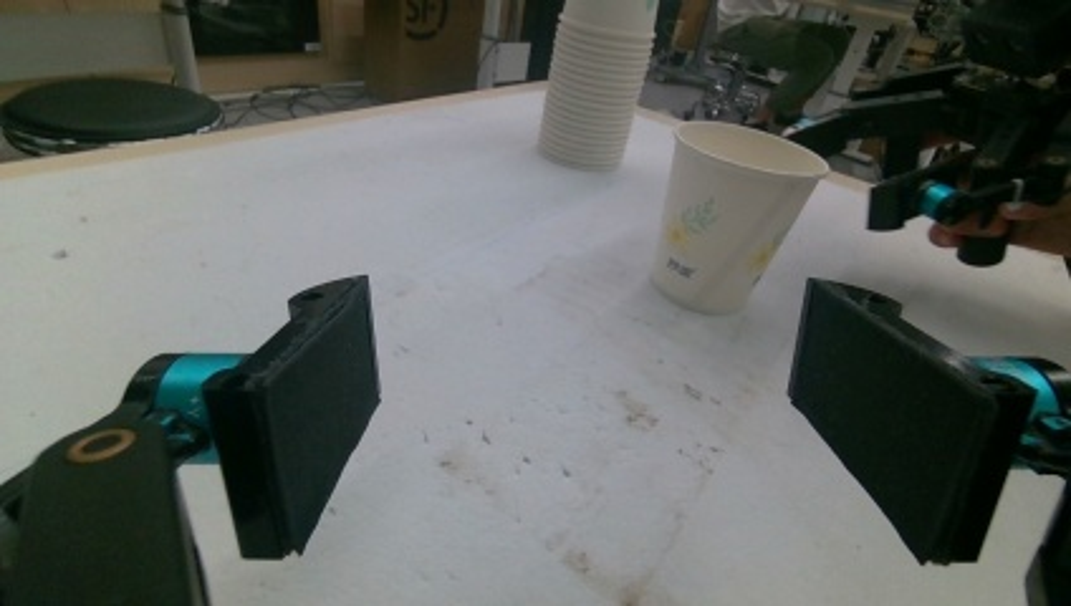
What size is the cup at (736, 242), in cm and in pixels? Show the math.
Actual span ≈ 9.7 cm
Endpoints: (725, 311), (755, 129)
Span in pixels = √((755 - 725)² + (311 - 129)²) = 184 px
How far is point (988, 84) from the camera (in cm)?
27.6
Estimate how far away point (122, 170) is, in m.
0.315
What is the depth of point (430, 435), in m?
0.191
